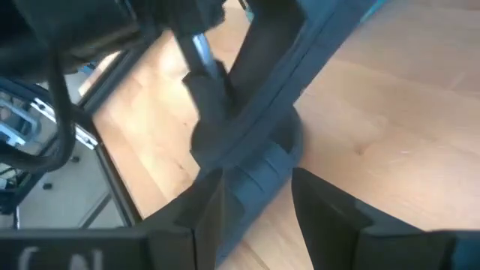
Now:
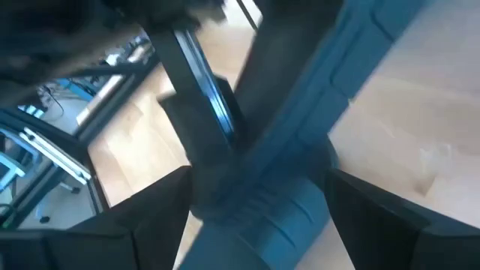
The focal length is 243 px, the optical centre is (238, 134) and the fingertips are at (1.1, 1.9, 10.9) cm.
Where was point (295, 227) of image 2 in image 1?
[264, 177]
